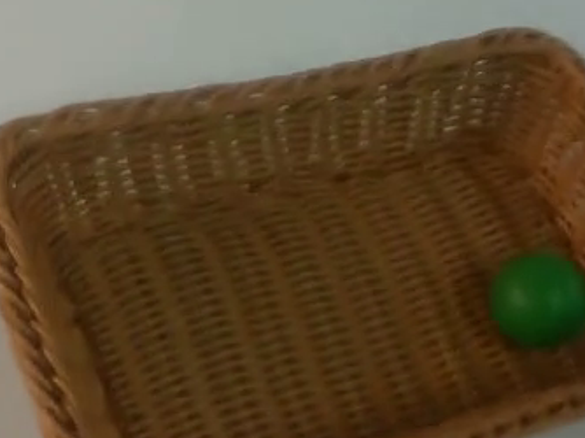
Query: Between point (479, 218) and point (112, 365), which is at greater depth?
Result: Comparing point (479, 218) with point (112, 365), the object at greater depth is point (479, 218).
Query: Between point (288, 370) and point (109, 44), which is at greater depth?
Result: Comparing point (288, 370) with point (109, 44), the object at greater depth is point (109, 44).
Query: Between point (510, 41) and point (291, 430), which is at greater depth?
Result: Comparing point (510, 41) with point (291, 430), the object at greater depth is point (510, 41).
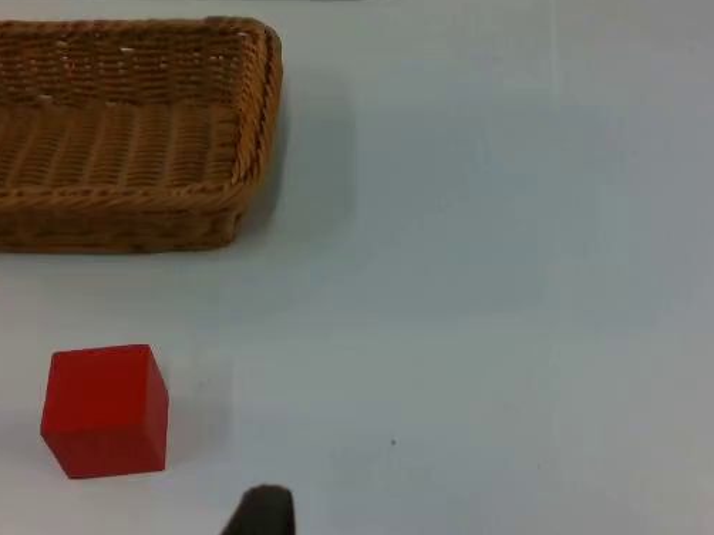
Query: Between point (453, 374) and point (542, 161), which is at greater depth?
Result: Comparing point (453, 374) with point (542, 161), the object at greater depth is point (542, 161).
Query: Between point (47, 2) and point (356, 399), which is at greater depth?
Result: Comparing point (47, 2) with point (356, 399), the object at greater depth is point (47, 2).
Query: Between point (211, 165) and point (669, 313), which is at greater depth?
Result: Comparing point (211, 165) with point (669, 313), the object at greater depth is point (211, 165).
